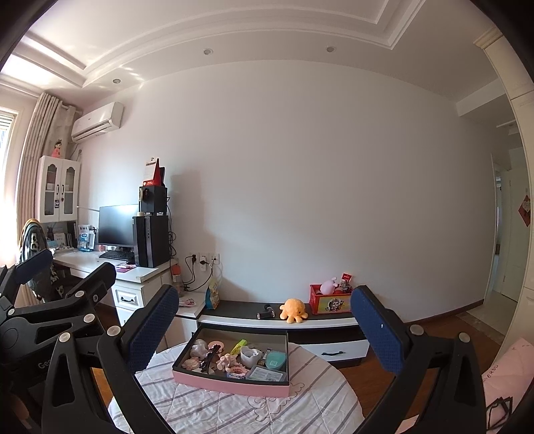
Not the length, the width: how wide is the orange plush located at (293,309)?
0.16m.

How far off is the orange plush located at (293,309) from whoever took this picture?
1.31m.

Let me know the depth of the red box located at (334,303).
1.38m.

